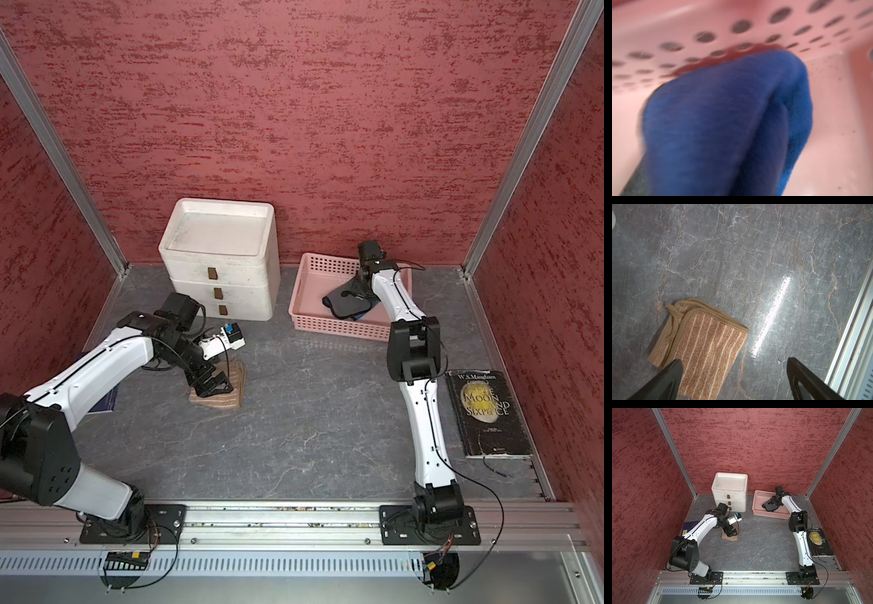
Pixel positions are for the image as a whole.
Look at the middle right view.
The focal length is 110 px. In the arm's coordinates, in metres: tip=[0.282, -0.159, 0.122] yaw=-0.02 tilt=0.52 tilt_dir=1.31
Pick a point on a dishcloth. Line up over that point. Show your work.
Dishcloth: at (708, 348)
Where the gripper would land: (727, 335)
Error right in the image ≈ -0.033 m
Error up in the image ≈ -0.022 m
Image right, in the arm's axes = (cos(yaw), sin(yaw)) = (cos(-0.02), sin(-0.02)) = (1.000, -0.020)
Image up, in the arm's axes = (-sin(yaw), cos(yaw)) = (0.020, 1.000)
Move = error right × image right + error up × image up = -0.033 × (1.000, -0.020) + (-0.022) × (0.020, 1.000) = (-0.033, -0.021) m
Goal = tip + move = (0.282, -0.159) + (-0.033, -0.021) = (0.249, -0.180) m
Length of the move = √((-0.033)² + (-0.021)²) = 0.039 m
Lined up before moving (within 0.02 m)? 0.039 ≥ 0.02, so no
